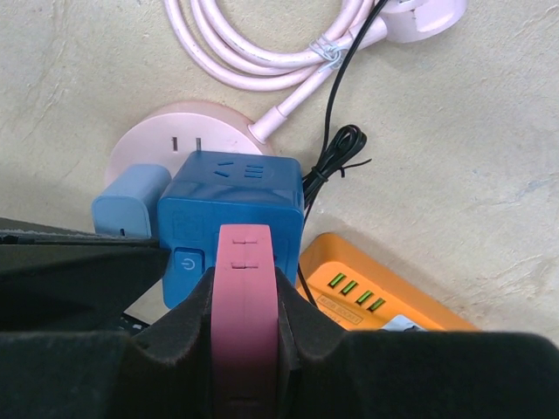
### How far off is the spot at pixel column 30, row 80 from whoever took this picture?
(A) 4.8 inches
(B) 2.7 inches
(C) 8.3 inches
C

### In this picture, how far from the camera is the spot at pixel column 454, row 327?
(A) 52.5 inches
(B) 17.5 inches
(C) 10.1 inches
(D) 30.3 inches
C

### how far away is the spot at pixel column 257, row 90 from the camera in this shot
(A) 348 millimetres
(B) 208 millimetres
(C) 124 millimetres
B

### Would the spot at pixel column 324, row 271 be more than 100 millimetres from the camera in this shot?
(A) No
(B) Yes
B

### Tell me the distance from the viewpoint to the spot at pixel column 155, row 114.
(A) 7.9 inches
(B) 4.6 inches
A

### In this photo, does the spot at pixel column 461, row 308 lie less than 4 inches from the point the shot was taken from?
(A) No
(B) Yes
A

